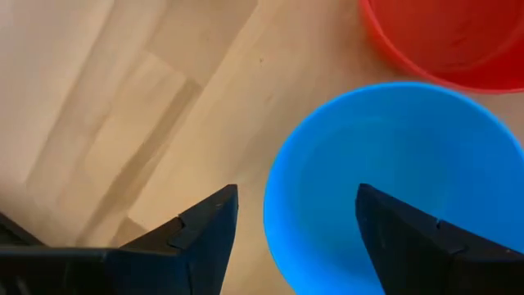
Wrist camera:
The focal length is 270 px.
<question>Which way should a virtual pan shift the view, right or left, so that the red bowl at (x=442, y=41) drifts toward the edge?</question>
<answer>left</answer>
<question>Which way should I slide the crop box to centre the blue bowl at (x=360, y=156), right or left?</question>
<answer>right</answer>
